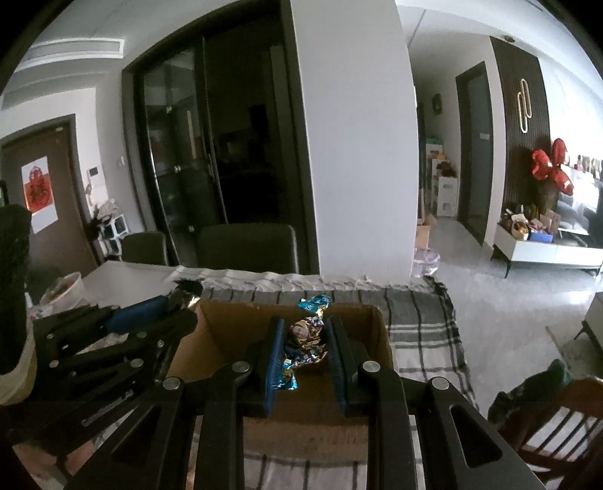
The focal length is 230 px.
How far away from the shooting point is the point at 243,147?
137.9 centimetres

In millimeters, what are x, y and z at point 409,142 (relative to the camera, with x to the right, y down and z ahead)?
(538, -604, 1004)

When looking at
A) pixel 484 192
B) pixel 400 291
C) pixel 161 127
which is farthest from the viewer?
pixel 484 192

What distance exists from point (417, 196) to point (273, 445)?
4.165 feet

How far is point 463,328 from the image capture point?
1.184m

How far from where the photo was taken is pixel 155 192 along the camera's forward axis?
161.9cm

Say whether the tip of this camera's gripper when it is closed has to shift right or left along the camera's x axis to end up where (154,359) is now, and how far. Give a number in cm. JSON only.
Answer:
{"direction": "left", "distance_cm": 7.7}

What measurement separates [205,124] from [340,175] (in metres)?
0.990

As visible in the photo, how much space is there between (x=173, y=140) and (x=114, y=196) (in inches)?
36.24

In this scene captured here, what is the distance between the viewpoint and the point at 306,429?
0.454 feet

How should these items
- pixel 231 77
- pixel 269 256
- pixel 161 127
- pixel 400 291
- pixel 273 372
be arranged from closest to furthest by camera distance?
pixel 273 372
pixel 400 291
pixel 269 256
pixel 231 77
pixel 161 127

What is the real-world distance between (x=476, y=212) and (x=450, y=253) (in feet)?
2.992

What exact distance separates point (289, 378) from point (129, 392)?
83mm

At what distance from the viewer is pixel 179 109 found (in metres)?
1.253

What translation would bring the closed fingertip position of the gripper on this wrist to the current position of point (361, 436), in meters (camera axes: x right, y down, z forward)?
(0.042, 0.100, 0.008)

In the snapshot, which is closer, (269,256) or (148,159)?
(269,256)

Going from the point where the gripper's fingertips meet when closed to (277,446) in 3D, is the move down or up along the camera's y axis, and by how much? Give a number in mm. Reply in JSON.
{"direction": "down", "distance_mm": 148}

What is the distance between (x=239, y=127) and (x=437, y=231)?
2.401m

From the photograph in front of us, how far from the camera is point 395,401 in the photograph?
58 millimetres

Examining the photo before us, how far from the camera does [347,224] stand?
1.301m

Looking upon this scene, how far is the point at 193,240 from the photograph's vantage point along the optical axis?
5.896ft

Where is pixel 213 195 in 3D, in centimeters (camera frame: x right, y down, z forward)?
(-65.9, -46.5, 153.9)

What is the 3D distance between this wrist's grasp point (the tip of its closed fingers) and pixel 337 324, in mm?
27

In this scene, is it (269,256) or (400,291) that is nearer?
(400,291)

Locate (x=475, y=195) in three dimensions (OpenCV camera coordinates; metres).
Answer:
(2.152, -0.814, 2.289)

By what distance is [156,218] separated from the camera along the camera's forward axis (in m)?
1.742

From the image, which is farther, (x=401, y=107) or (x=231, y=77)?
(x=231, y=77)
